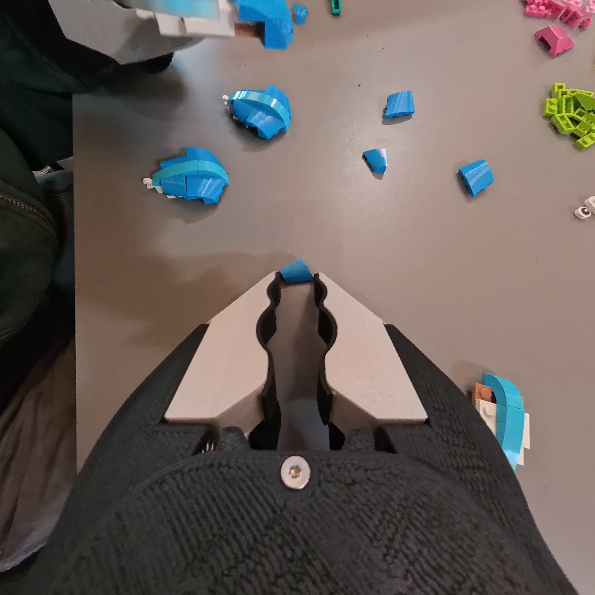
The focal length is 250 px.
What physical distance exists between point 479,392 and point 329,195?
0.147 meters

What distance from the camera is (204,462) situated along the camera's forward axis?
52 mm

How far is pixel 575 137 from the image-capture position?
0.627 ft

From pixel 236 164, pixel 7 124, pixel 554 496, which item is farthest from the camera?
pixel 7 124

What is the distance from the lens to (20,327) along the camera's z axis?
20.4 cm

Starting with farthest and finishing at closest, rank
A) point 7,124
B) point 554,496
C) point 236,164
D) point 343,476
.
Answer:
point 7,124
point 236,164
point 554,496
point 343,476

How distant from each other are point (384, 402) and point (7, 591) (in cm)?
42.6

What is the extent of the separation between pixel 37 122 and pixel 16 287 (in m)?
0.144

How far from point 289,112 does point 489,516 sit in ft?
0.761

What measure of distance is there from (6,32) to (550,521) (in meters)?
0.418

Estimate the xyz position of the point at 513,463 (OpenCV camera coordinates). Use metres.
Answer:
(0.099, 0.076, 0.115)

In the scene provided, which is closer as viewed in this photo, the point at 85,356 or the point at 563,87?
the point at 85,356

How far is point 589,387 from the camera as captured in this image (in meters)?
0.139

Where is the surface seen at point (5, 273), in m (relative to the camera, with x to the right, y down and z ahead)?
(-0.221, -0.018, 0.190)

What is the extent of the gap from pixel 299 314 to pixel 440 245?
0.103 m

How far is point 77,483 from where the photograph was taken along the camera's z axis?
5.2 cm

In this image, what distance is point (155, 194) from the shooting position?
0.568 feet

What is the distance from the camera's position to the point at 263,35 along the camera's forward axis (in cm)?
8.5

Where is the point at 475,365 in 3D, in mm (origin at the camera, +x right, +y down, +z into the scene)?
(101, 38, 142)

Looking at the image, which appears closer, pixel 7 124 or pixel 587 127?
pixel 587 127

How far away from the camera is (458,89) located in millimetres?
205

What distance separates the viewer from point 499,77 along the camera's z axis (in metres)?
0.210

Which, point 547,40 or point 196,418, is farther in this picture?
point 547,40
